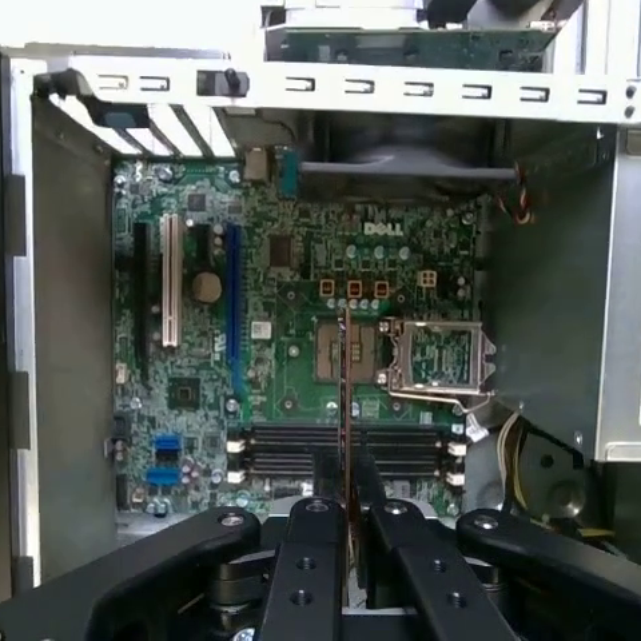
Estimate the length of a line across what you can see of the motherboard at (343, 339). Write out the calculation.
Real span ≈ 24.5 cm
Edge pixels: (115, 339), (481, 339)
Span in pixels = 481 − 115 = 366 px
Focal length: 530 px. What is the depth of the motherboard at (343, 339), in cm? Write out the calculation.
Depth = focal length × real span / span in pixels = 530 × 24.5 / 366 = 35.5 cm
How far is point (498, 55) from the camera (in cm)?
30.5
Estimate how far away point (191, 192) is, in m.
0.352
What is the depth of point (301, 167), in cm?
21.3
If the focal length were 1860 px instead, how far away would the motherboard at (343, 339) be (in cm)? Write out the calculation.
Depth = focal length × real span / span in pixels = 1860 × 24.5 / 366 = 124.5 cm
